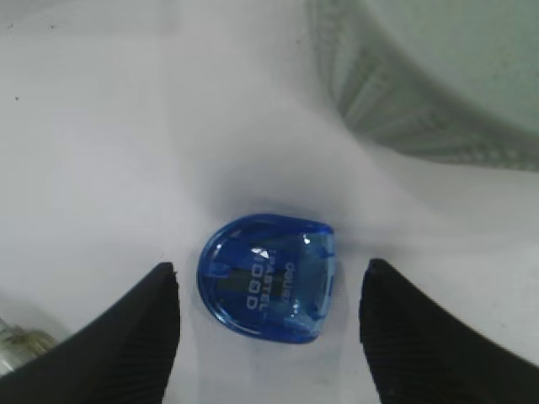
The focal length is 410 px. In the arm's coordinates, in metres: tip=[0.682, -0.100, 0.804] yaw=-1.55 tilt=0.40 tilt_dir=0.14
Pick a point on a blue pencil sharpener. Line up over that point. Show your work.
Blue pencil sharpener: pixel (269, 279)
Spot straight below the gripper: (267, 272)
Error right in the image ≈ 0.001 m
Error up in the image ≈ -0.002 m
Image right, in the arm's axes = (cos(yaw), sin(yaw)) = (cos(-1.55), sin(-1.55)) = (0.021, -1.000)
Image up, in the arm's axes = (-sin(yaw), cos(yaw)) = (1.000, 0.021)
Move = error right · image right + error up · image up = 0.001 · (0.021, -1.000) + (-0.002) · (1.000, 0.021) = (-0.002, -0.001) m
New position = tip + move = (0.682, -0.100) + (-0.002, -0.001) = (0.680, -0.101) m
Length of the move = √((-0.002)² + (-0.001)²) = 0.002 m
Lined up before moving (within 0.02 m)? 0.002 < 0.02, so yes
